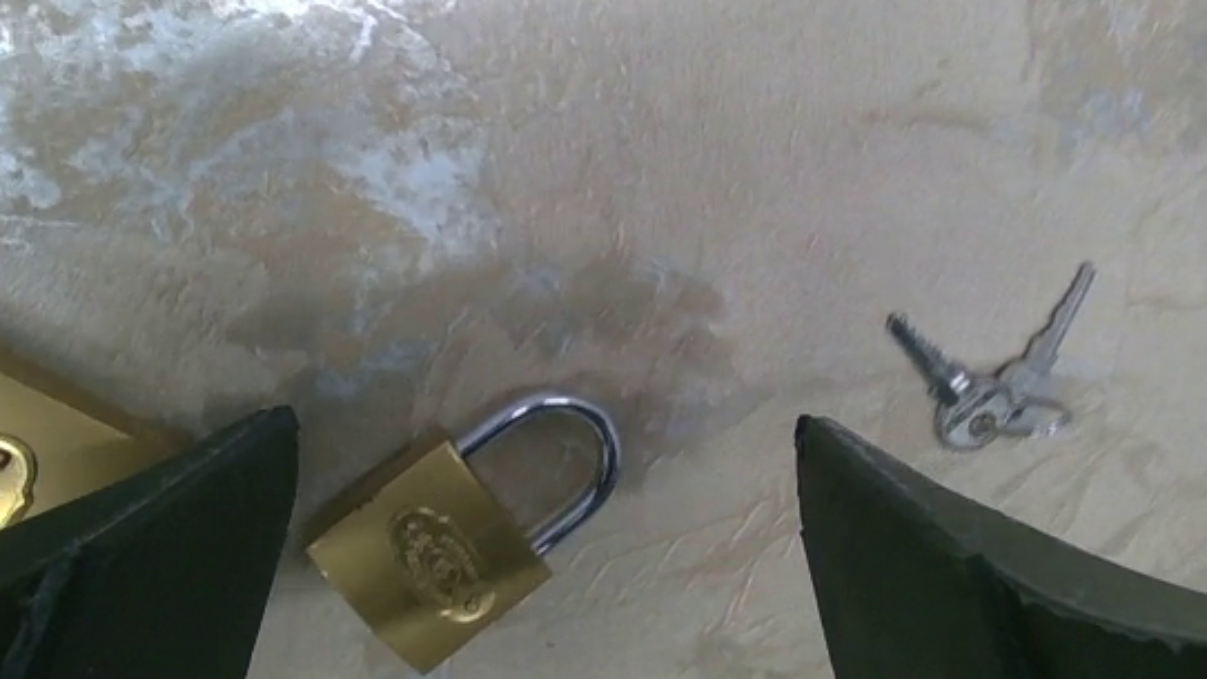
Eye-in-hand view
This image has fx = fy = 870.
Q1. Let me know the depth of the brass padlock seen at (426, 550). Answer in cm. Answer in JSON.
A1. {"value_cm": 15.6}

